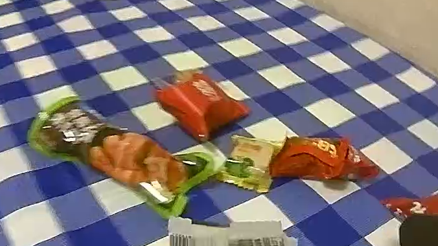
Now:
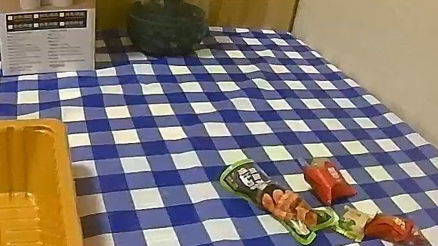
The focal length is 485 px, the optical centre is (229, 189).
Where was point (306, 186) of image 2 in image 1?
[167, 117]
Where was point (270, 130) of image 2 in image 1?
[114, 49]
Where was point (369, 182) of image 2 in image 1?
[268, 91]
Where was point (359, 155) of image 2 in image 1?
[247, 56]
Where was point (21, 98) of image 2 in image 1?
out of view
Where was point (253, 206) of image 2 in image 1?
[82, 171]
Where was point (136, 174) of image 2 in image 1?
out of view
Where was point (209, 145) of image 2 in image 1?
[22, 91]
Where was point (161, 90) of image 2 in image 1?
out of view
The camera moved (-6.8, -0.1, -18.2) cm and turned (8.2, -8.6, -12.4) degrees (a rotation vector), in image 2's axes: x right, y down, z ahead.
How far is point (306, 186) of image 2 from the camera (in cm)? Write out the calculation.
Match in image 1: (167, 117)
Lens distortion: small
Without the rotation = (167, 117) rotated by (-8.2, 8.6, 12.4) degrees = (249, 183)
Disparity in x = 249 − 306 = -57 px
Pixels from centre = 249 − 229 = 20 px
Depth = (focal length × move right − pixels from centre × move ahead) / disparity = (485 × (-6.8) − 20 × (-18.2)) / (-57) = (-3298 − (-364)) / (-57) = -2934 / (-57) = 51.5 cm
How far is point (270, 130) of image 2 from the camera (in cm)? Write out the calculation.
Match in image 1: (114, 49)
Lens distortion: too large to triangulate
Depth by eye ≈ 59.8 cm
